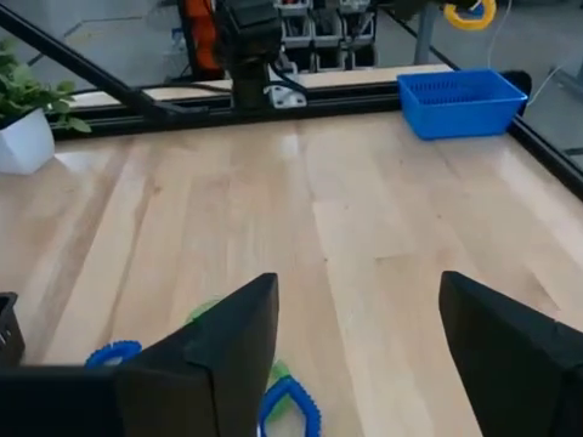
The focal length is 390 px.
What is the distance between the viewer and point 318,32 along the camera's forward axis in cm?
208.2

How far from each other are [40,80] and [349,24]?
185.5 cm

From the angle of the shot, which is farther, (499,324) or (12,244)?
(12,244)

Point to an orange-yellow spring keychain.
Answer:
(476, 10)

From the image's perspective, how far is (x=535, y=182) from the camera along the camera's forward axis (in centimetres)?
44.9

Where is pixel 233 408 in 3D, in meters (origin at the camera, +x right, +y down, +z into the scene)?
(-0.010, 0.034, 0.070)

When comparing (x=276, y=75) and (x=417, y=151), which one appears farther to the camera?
(x=276, y=75)

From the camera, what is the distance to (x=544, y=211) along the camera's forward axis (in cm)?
40.8

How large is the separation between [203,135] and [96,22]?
3916 mm

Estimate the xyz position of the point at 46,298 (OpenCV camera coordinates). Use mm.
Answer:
(-220, 72, 368)

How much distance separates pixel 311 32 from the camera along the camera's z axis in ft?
6.660

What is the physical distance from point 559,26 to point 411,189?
4291mm

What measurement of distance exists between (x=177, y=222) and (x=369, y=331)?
0.241 m

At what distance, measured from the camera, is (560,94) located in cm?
251.7

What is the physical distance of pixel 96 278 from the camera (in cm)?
38.1

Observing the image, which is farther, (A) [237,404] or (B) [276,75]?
(B) [276,75]

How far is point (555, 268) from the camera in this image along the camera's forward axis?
1.136ft

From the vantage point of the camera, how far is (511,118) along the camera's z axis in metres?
0.517
